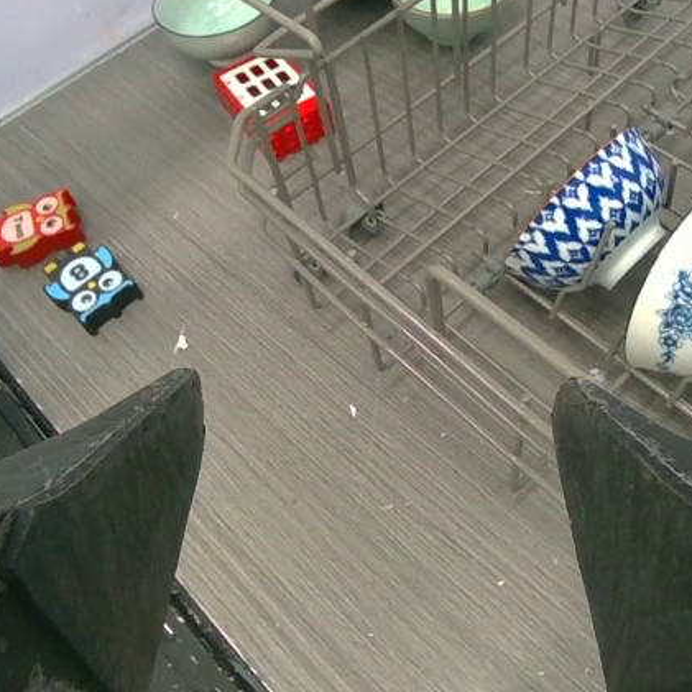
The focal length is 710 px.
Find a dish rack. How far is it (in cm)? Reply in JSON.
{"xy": [648, 43], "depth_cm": 63.2}
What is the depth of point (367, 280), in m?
0.33
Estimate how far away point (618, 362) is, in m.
0.46
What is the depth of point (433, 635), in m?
0.39
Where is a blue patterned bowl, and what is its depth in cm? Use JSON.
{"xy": [610, 194], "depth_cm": 39.0}
